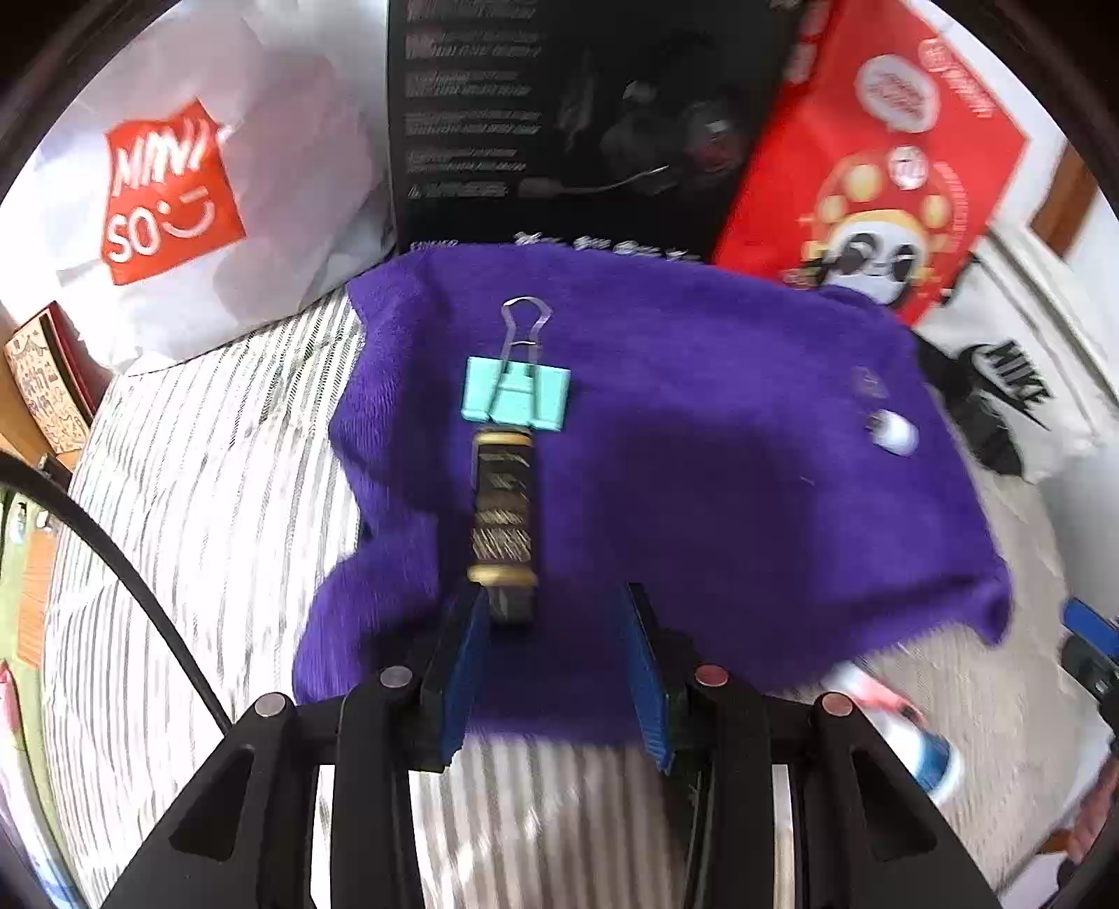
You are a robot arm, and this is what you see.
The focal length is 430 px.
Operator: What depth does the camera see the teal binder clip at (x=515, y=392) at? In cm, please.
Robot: 17.7
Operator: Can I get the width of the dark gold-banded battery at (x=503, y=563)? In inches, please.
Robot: 0.8
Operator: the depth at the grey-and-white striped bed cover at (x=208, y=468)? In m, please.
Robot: 0.161
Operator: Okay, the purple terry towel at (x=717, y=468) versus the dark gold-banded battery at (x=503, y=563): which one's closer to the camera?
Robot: dark gold-banded battery
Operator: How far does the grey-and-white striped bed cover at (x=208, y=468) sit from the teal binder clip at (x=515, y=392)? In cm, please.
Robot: 15.8
